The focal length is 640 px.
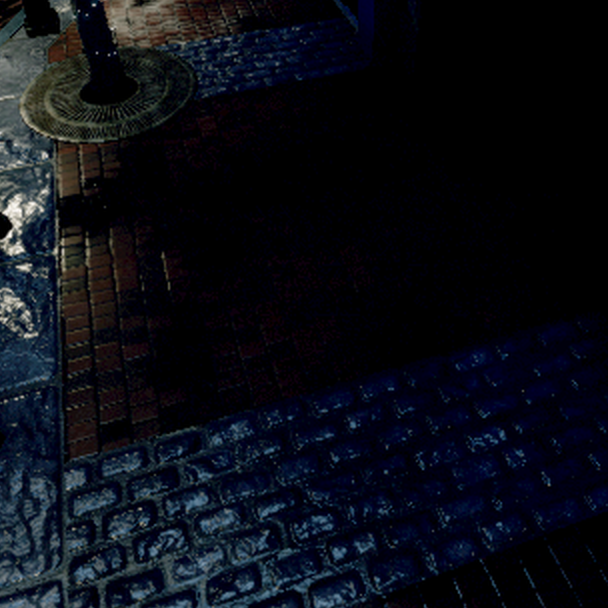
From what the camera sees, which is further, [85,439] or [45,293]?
[45,293]

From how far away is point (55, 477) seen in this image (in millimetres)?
4126

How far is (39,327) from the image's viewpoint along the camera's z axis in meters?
4.83

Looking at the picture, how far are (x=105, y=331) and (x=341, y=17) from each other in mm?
5205

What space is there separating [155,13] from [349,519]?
6.79 metres

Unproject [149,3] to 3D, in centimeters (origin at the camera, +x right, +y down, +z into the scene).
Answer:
(-207, -404, 811)

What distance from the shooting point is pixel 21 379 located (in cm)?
456

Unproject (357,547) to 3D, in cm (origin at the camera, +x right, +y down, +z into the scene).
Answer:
(30, 132, 381)

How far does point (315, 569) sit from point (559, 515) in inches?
56.5

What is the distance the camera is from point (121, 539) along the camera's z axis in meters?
3.89

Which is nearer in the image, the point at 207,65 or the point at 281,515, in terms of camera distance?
the point at 281,515

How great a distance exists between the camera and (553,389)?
4362mm

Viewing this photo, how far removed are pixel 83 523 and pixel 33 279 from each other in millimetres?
2050

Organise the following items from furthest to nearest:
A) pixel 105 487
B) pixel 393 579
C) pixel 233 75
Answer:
pixel 233 75
pixel 105 487
pixel 393 579

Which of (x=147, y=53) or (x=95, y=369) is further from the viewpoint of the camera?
(x=147, y=53)

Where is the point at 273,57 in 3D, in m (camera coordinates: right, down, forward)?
(-0.36, -2.90, 7.13)

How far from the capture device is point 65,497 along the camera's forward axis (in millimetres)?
4050

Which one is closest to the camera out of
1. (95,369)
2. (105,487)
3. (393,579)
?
(393,579)

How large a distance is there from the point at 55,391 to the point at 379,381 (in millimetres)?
2182

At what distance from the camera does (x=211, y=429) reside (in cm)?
428

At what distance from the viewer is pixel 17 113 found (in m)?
6.54

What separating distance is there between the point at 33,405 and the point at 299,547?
199cm

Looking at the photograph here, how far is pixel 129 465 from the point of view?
164 inches
